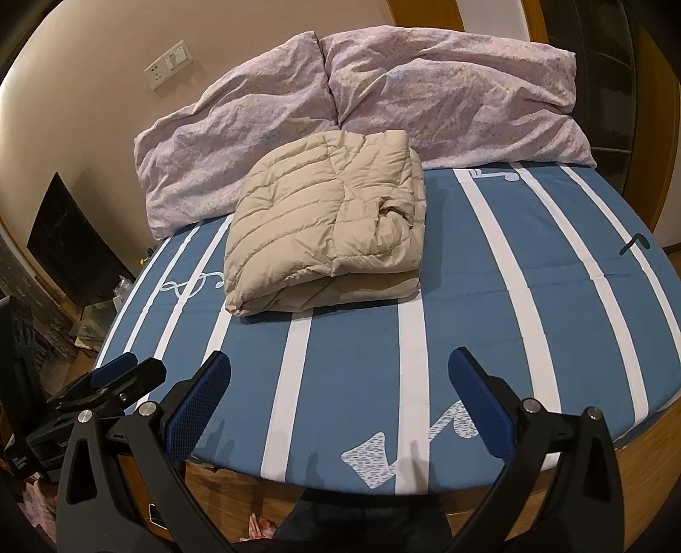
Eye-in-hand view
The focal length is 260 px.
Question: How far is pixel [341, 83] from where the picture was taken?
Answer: 42.7 cm

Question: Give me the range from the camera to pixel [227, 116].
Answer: 48.4 cm

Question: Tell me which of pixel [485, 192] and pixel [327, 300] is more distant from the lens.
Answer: pixel [485, 192]

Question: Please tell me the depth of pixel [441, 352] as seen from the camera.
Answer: 24.3 cm

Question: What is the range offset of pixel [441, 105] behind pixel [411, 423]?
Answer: 18.3 cm

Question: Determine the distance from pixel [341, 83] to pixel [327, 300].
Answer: 43.5 cm

